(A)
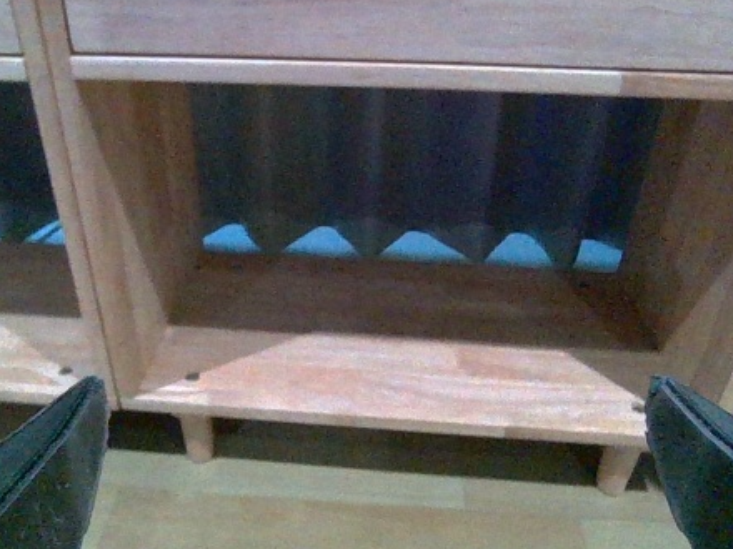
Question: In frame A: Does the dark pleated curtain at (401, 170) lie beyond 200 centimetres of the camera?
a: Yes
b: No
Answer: b: No

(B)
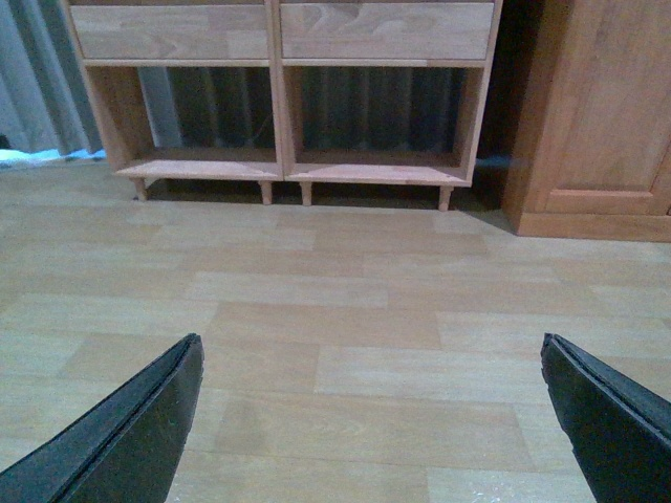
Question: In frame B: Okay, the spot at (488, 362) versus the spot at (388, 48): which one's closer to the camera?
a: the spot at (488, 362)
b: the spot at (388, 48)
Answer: a: the spot at (488, 362)

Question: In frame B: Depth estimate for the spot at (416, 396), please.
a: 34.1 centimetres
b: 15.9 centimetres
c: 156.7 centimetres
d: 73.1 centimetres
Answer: d: 73.1 centimetres

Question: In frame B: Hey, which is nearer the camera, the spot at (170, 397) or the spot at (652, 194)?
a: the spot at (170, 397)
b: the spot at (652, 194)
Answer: a: the spot at (170, 397)

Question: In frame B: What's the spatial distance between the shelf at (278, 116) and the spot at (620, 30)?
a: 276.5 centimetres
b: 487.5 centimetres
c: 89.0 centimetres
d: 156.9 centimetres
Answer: c: 89.0 centimetres

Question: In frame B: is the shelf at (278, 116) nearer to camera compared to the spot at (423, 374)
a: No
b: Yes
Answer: a: No

